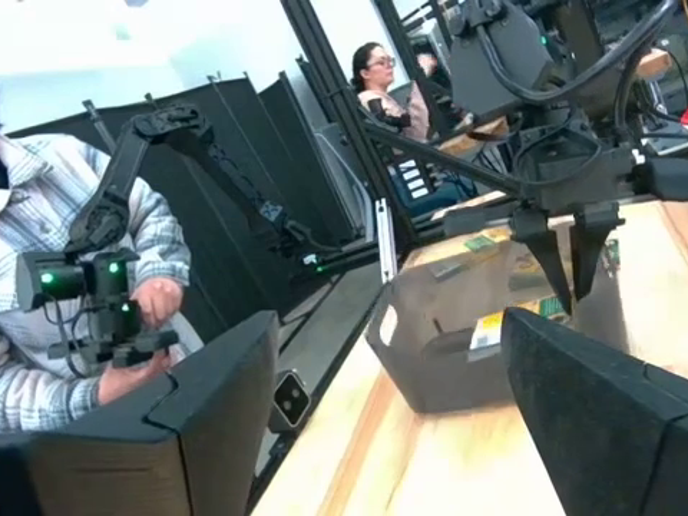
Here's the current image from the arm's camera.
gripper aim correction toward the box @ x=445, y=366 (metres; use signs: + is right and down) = [0.059, 0.155]
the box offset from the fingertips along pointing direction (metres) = 0.223
